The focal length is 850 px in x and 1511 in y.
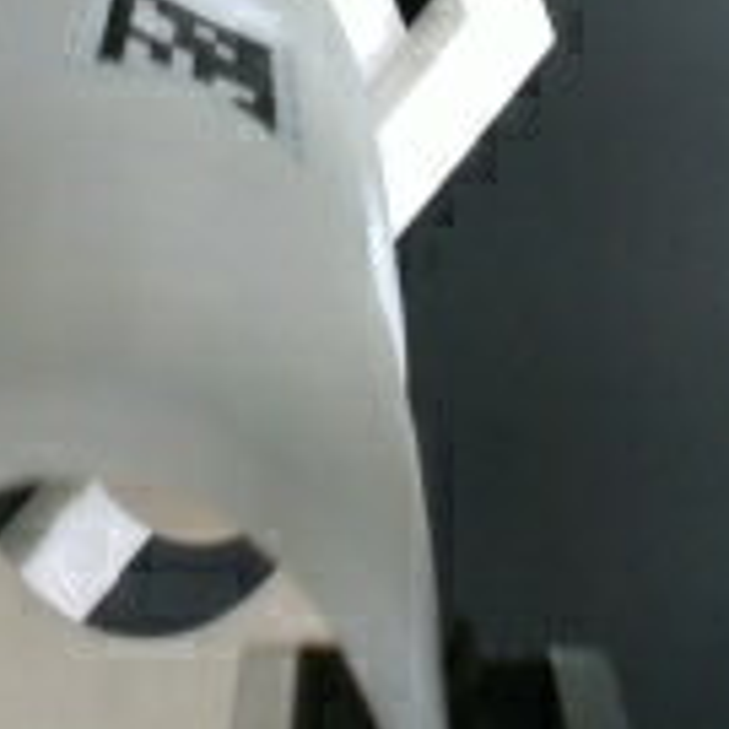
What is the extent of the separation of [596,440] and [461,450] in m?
0.054

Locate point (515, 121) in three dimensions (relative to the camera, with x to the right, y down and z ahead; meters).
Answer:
(0.053, -0.048, 0.297)

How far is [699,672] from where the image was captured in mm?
372

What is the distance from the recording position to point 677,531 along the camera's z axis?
0.352 meters

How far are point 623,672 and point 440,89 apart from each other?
18.4 cm

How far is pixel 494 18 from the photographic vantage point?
25.5 centimetres

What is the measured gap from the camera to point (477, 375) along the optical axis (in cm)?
32.1

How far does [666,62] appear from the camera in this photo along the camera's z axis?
0.981 feet

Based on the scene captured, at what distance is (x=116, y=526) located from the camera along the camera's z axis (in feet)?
0.917

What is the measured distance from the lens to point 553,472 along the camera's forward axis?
33.6cm

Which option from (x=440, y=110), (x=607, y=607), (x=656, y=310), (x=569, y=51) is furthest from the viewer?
(x=607, y=607)

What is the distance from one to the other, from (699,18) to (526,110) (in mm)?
64

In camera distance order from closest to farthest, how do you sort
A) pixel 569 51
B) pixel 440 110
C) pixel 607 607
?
pixel 440 110 → pixel 569 51 → pixel 607 607

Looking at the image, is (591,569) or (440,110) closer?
(440,110)

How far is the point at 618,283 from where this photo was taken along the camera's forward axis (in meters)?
0.319

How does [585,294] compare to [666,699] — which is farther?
[666,699]

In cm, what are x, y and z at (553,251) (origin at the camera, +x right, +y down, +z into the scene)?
(7.0, -2.3, 31.2)

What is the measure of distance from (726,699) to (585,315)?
132 millimetres

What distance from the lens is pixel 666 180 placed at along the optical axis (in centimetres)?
31.1

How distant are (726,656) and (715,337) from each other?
0.292 feet

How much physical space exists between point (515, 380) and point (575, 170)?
0.166ft

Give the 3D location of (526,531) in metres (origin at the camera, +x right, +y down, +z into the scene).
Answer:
(0.065, 0.037, 0.342)

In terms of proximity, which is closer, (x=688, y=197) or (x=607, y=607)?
(x=688, y=197)
